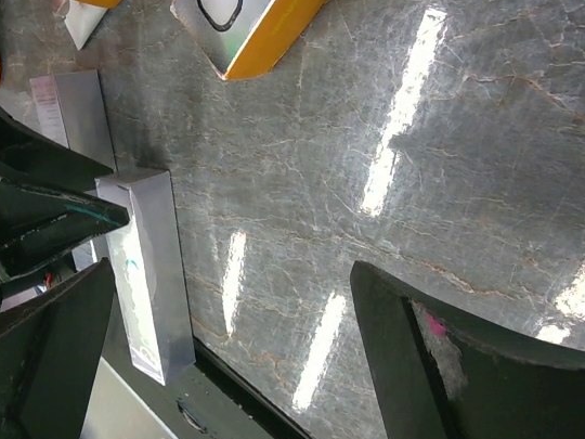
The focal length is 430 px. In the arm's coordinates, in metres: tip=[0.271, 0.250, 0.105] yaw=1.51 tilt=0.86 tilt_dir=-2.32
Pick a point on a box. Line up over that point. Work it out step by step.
Box: at (245, 5)
Where the gripper would land: (356, 204)
Offset right in the image ≈ -0.037 m
Offset up in the image ≈ 0.091 m
Image right, in the arm's axes = (cos(yaw), sin(yaw)) = (cos(1.51), sin(1.51)) = (0.061, 0.998)
Image up, in the arm's axes = (-sin(yaw), cos(yaw)) = (-0.998, 0.061)
Move = offset right · image right + offset up · image up = -0.037 · (0.061, 0.998) + 0.091 · (-0.998, 0.061) = (-0.093, -0.031) m
New position = tip + move = (0.271, 0.250) + (-0.093, -0.031) = (0.178, 0.219) m
Length of the move = √((-0.093)² + (-0.031)²) = 0.098 m
Lined up already (within 0.02 m)? 0.098 ≥ 0.02, so no
